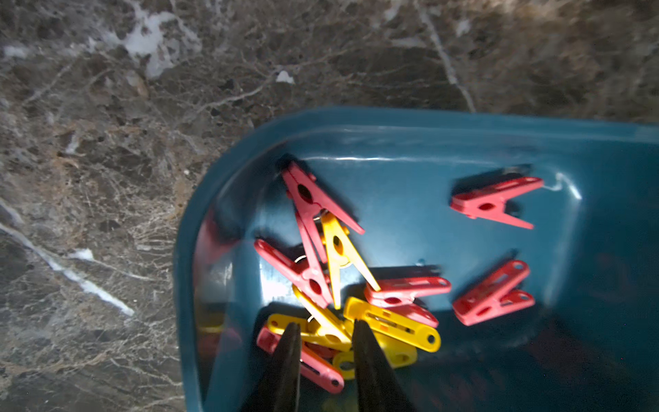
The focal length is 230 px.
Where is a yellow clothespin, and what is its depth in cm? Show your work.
Pixel: (385, 322)
Edges: (345, 307), (440, 343)
Size in pixels = sqrt((440 - 345)^2 + (343 - 307)^2) = 102 px
Real size ≈ 6.0 cm
Distance = focal length * real size / size in pixels = 230 * 6.0 / 102 = 13.5 cm
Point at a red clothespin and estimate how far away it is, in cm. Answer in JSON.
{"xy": [490, 301], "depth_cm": 15.6}
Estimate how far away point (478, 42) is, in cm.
13.0
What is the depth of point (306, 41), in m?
0.118
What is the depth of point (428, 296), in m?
0.163
